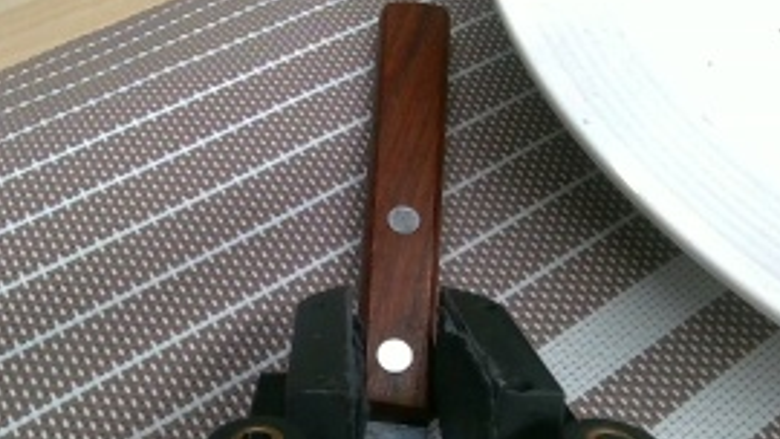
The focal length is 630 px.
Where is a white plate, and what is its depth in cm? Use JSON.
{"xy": [746, 76], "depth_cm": 13.9}
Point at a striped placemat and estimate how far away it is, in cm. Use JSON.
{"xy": [53, 235], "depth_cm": 12.3}
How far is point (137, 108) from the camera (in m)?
0.138
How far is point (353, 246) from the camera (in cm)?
11.7
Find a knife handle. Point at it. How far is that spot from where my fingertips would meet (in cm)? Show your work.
Where the fingertips would meet: at (394, 345), depth ≈ 11.4 cm
Knife handle: at (397, 304), depth ≈ 9.7 cm
Ahead = object depth − fingertip depth = 9.7 − 11.4 = -1.7 cm
Right of the fingertips ≈ -0.1 cm
Down from the fingertips ≈ -0.7 cm
Total distance = √(ahead² + right² + down²) = √((-1.7)² + (-0.1)² + (-0.7)²) = 1.8 cm
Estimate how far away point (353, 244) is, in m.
0.117
